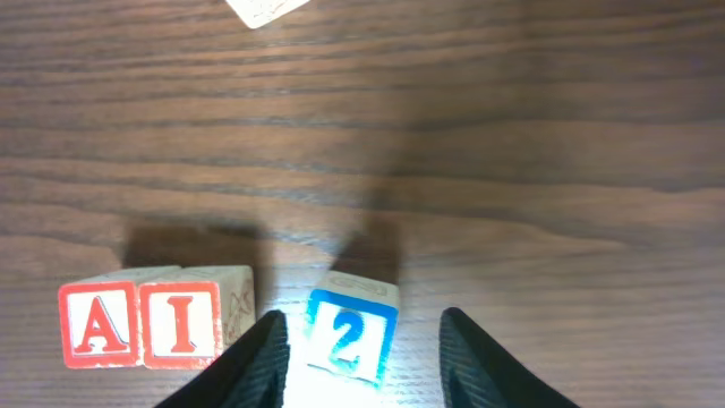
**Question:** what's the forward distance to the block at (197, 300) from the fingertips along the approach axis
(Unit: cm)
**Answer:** 2.8 centimetres

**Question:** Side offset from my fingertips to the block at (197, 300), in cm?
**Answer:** 5.5 centimetres to the left

